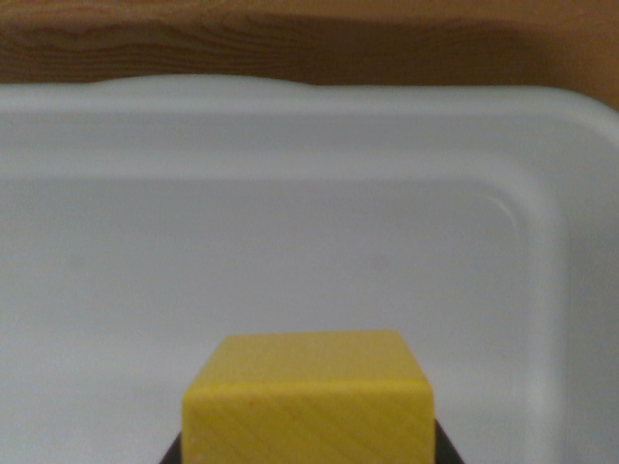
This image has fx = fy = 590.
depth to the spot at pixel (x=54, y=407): 49.0 cm.
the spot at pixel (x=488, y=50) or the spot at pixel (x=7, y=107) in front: The spot at pixel (x=7, y=107).
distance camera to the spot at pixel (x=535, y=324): 48.8 cm.
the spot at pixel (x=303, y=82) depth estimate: 48.4 cm.
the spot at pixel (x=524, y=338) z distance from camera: 49.0 cm.
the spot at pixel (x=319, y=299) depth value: 48.6 cm.
